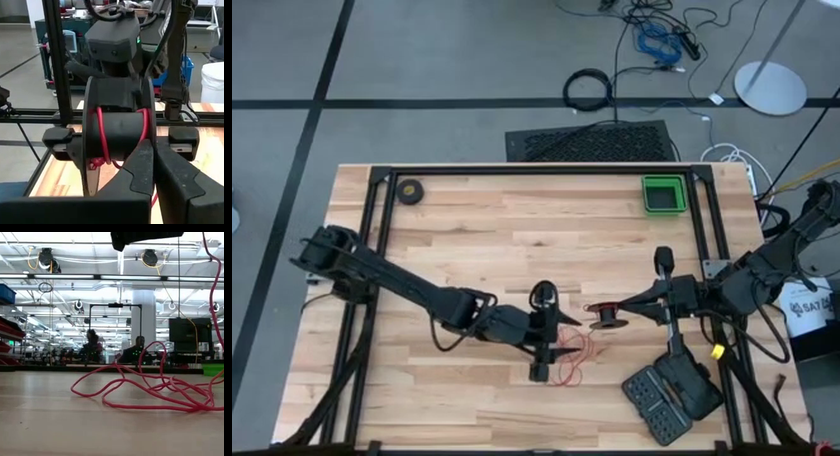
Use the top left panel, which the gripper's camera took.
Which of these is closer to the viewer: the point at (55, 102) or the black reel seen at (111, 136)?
the black reel seen at (111, 136)
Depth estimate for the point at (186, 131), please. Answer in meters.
0.237 m
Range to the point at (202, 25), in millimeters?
4367 mm
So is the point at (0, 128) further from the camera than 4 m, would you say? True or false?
false
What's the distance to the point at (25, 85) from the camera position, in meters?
3.101 m
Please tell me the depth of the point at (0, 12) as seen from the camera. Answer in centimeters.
582.9 cm
